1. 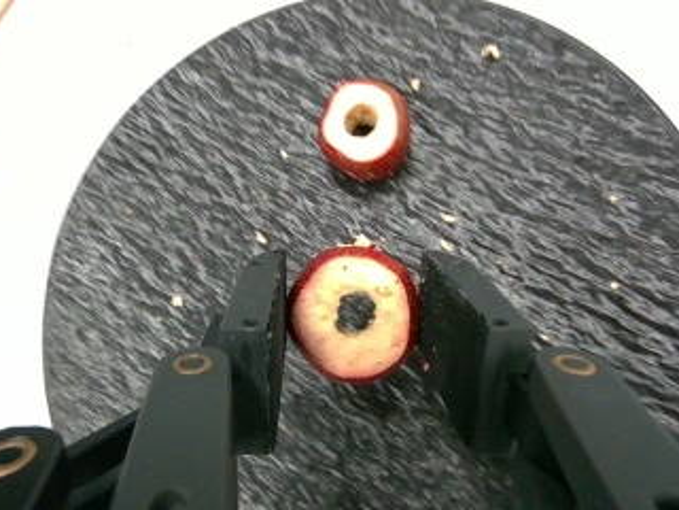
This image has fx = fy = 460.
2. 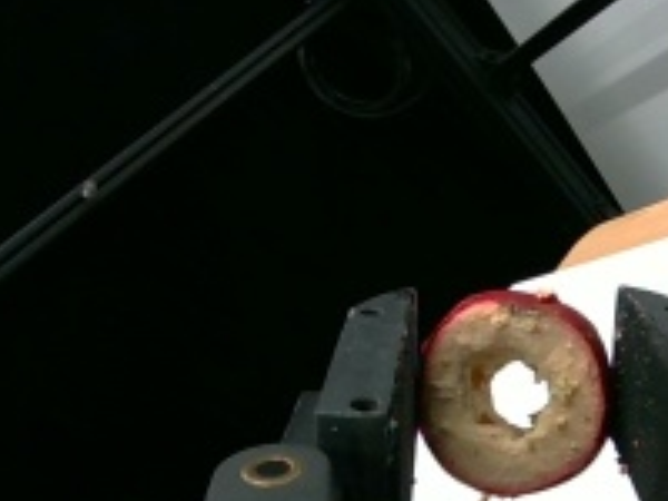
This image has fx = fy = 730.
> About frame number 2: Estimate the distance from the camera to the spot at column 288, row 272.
1.360 m
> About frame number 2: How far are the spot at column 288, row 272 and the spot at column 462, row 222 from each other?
0.407 m
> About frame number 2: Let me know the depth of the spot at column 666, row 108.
1.553 m
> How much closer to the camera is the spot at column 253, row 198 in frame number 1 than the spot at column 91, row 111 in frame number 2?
1.095 m
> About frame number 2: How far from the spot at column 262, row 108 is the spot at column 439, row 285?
0.485 m
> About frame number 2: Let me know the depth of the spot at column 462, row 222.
1.536 m
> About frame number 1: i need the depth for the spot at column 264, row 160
0.165 m
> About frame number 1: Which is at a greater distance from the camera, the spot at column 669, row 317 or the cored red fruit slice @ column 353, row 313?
the spot at column 669, row 317
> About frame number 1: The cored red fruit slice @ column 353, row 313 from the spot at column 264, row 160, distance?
0.093 m
